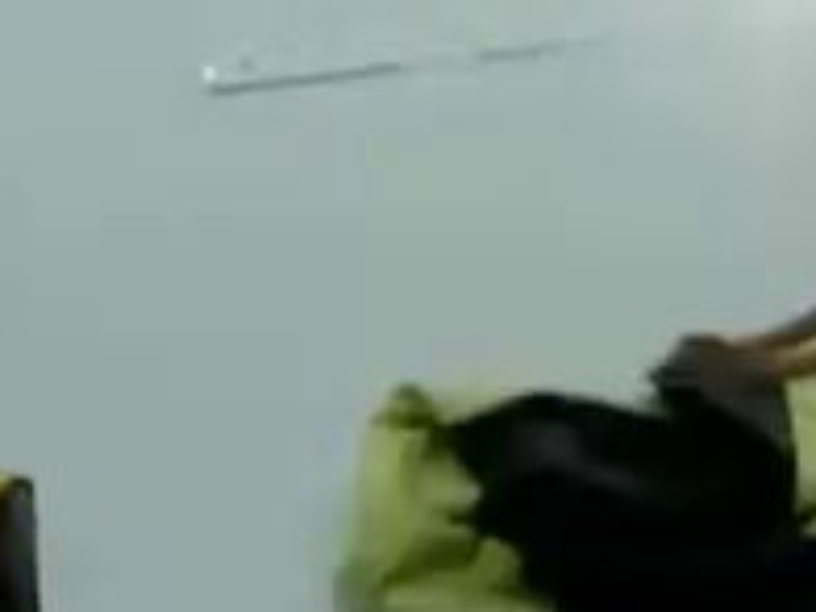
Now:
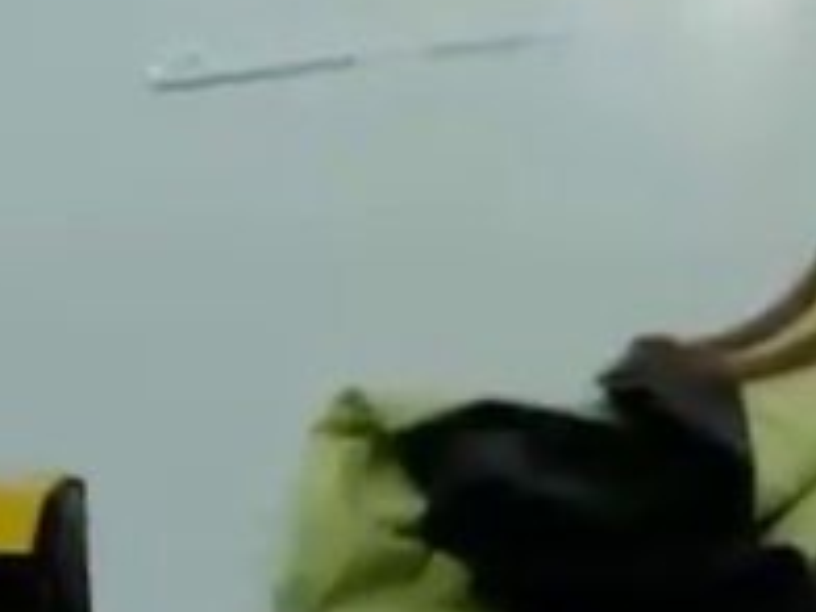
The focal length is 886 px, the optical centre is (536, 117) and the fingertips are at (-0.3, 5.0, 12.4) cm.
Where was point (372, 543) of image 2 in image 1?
[428, 529]
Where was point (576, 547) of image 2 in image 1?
[625, 536]
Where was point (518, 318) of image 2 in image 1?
[568, 314]
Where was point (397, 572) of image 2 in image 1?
[451, 557]
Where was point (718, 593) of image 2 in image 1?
[759, 582]
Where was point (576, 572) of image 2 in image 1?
[624, 560]
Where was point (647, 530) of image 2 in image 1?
[693, 521]
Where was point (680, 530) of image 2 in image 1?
[725, 522]
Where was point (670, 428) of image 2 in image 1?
[718, 423]
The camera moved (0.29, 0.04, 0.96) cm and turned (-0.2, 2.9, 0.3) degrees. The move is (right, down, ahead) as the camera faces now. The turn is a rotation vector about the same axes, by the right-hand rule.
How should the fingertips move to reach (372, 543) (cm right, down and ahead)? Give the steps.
Same point in image 1: (428, 529)
Lens distortion: too large to triangulate
Depth by eye ≈ 21.8 cm
Right of the camera ≈ -4.5 cm
Down from the camera ≈ 11.6 cm
From the fingertips = (right, down, depth) - fingertips = (-4.5, 11.6, 21.8) - (-0.3, 5.0, 12.4) = (-4.2, 6.6, 9.4) cm
Would closing now pinch that exact spot? no
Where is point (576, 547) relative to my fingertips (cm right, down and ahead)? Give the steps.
Same point in image 1: (625, 536)
Lens distortion: significant, but it mostly cancels in the depth
Without the rotation = (625, 536) rotated by (0.2, -2.9, -0.3) degrees = (582, 530)
Parallax in y = 530 - 547 = -17 px
Pixels from centre = 530 - 117 = 413 px
Depth = (focal length × move down - pixels from centre × move ahead) / parallax = (886 × 0.04 - 413 × 0.96) / (-17) = (35.44 - 396.48) / (-17) = -361.04 / (-17) = 21.2 cm
Right of the camera ≈ 1.1 cm
Down from the camera ≈ 11.2 cm
From the fingertips = (right, down, depth) - fingertips = (1.1, 11.2, 21.2) - (-0.3, 5.0, 12.4) = (1.4, 6.2, 8.8) cm
Would closing now pinch that exact spot? no
